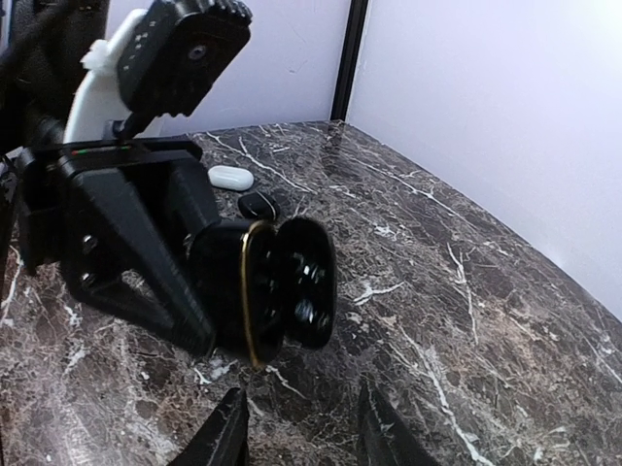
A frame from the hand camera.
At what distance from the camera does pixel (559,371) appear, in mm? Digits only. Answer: 268
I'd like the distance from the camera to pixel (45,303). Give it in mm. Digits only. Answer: 253
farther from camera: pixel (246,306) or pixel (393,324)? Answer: pixel (393,324)
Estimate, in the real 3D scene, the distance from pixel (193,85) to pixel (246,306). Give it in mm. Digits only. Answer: 87
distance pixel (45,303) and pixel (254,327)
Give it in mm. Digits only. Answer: 276
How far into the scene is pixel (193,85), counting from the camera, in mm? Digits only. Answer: 119
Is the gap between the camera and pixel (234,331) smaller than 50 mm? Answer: no
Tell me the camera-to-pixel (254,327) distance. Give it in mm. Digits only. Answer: 109
